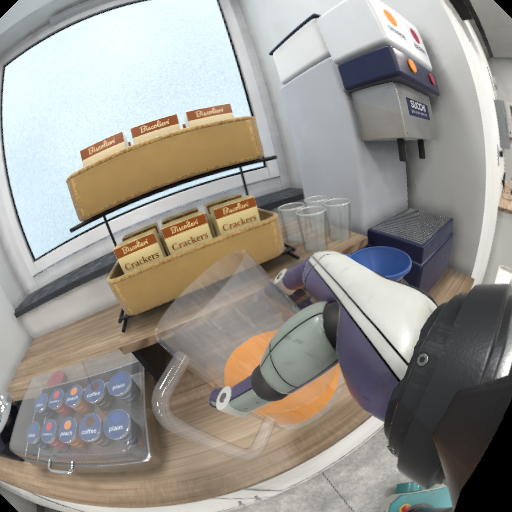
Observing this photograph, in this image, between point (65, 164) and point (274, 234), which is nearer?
point (274, 234)

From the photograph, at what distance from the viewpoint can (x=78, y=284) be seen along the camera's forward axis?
0.667m

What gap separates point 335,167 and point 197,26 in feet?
3.977

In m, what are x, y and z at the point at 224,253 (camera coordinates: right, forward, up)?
(-0.055, 0.363, 0.004)

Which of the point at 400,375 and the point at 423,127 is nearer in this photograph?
the point at 400,375

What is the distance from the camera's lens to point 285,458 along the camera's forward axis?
0.211 meters

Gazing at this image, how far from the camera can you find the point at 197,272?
0.354 metres

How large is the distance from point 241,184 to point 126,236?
764mm

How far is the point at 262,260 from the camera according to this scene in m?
0.398

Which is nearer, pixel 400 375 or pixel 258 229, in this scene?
pixel 400 375

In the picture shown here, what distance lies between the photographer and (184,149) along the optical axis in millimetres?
282

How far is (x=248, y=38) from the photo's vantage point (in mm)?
767

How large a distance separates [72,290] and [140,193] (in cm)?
79.2

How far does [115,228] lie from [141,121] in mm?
542

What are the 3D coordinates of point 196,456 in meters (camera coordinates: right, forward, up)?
(-0.100, 0.228, -0.336)

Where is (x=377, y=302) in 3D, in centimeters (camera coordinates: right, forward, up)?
(4.0, 6.0, -1.5)

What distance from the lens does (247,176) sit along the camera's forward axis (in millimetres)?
1052

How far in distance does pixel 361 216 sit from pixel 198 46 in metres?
1.212

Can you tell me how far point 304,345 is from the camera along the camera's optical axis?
7.6cm

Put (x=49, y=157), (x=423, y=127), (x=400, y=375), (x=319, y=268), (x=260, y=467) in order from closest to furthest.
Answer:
(x=400, y=375), (x=319, y=268), (x=260, y=467), (x=423, y=127), (x=49, y=157)

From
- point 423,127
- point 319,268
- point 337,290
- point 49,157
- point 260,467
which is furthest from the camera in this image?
point 49,157

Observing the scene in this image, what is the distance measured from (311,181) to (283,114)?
634 millimetres

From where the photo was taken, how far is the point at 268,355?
8.7cm
